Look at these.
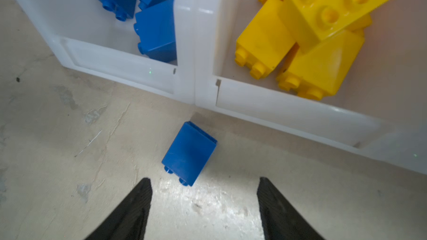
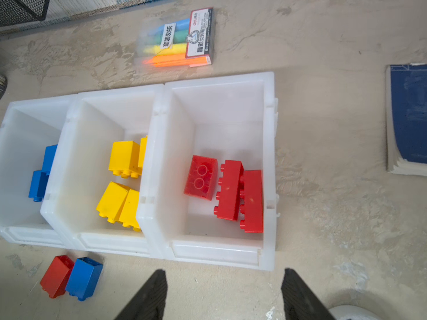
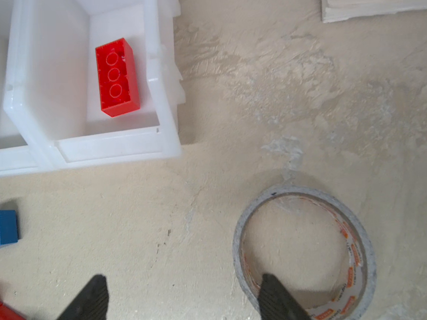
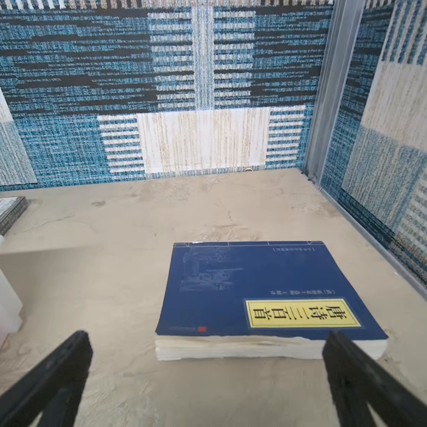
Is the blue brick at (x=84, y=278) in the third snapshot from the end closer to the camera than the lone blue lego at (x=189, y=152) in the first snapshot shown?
No

